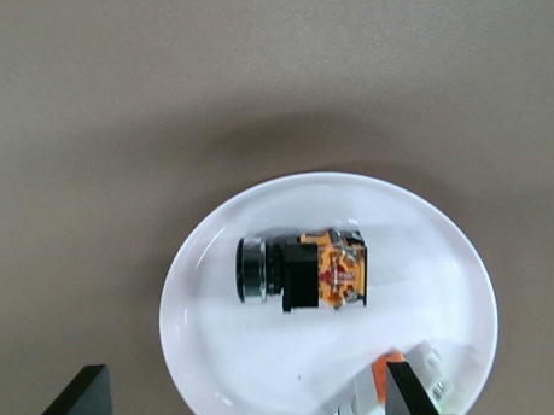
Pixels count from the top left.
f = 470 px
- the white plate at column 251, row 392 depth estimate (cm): 29
